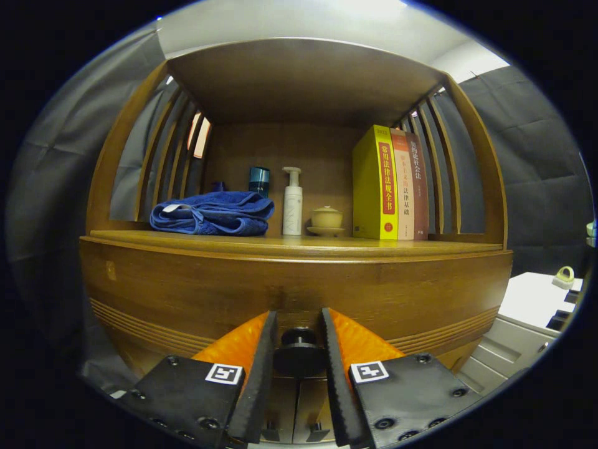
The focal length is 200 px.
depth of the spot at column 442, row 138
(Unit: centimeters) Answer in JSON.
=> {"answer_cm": 32.5}
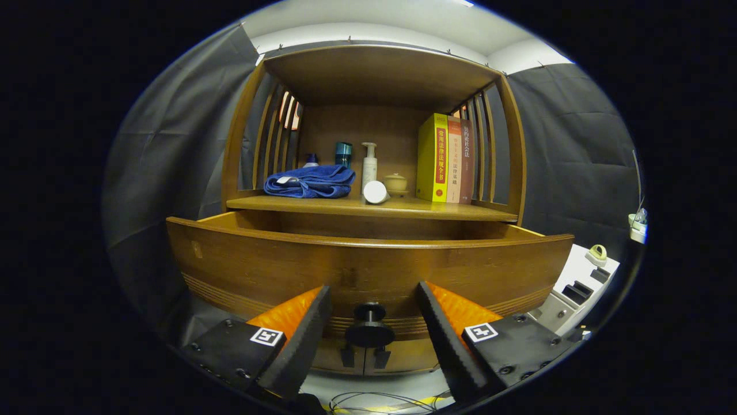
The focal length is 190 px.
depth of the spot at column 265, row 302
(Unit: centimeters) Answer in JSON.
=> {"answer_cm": 15.4}
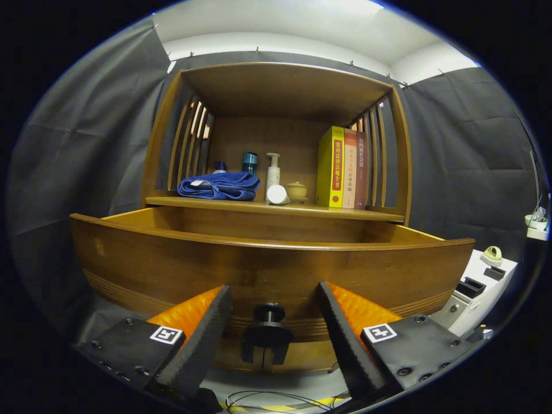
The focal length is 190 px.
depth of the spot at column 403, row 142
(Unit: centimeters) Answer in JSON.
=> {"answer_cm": 35.5}
